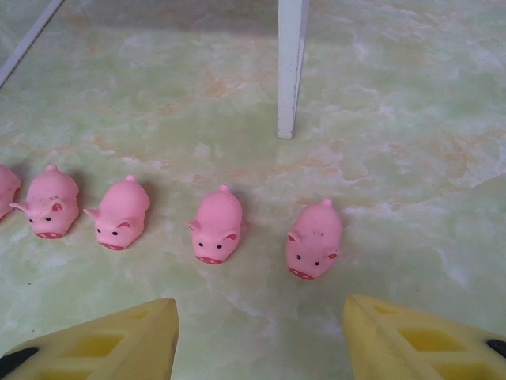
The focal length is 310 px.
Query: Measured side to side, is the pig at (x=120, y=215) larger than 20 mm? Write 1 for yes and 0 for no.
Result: 1
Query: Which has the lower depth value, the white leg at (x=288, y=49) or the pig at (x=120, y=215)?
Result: The white leg
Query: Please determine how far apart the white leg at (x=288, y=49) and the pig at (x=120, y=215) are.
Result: About 145 mm
